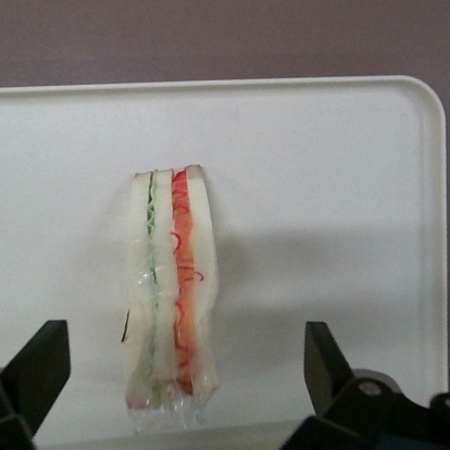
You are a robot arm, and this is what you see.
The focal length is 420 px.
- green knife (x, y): green knife not found
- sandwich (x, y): 170,292
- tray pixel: 327,178
